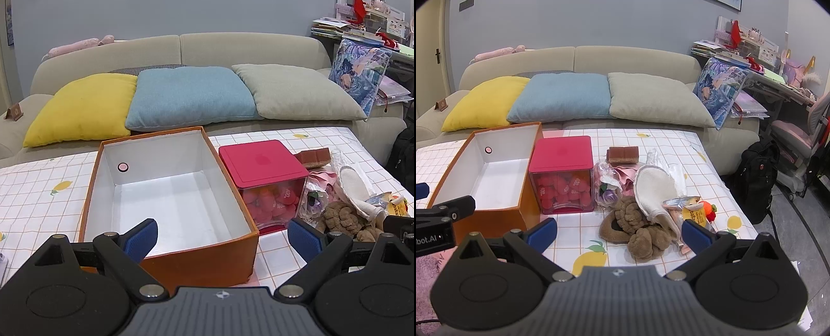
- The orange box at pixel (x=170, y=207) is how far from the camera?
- 452 millimetres
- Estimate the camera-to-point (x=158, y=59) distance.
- 1216 millimetres
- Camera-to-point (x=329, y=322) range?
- 43 millimetres
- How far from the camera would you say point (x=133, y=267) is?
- 74 millimetres
